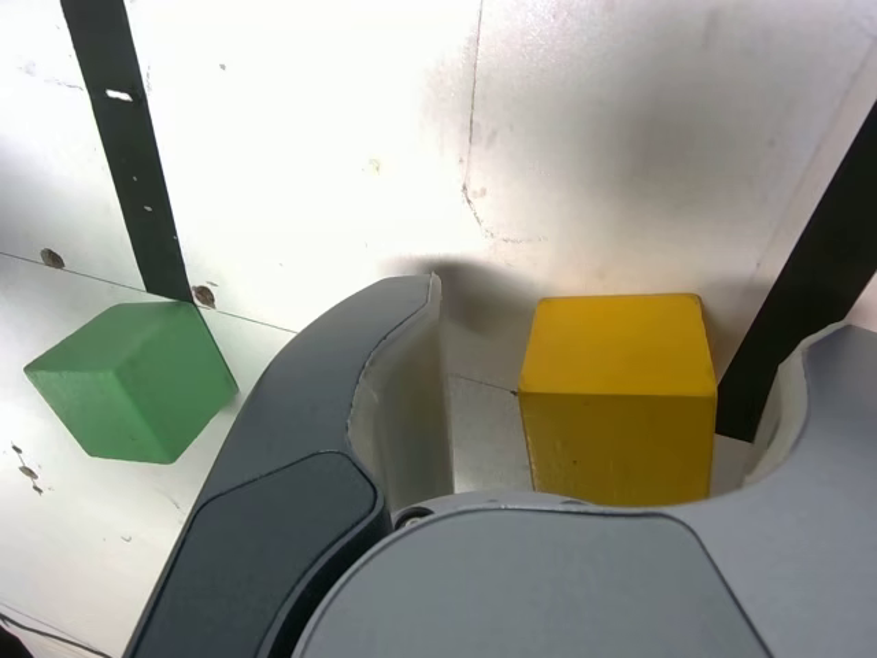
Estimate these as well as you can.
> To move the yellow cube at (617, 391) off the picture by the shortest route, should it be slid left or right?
right
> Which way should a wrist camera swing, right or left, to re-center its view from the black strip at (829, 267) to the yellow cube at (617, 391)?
left
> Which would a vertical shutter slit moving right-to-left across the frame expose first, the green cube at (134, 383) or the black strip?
the black strip
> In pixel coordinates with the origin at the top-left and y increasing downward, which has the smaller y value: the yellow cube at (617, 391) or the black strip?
the black strip
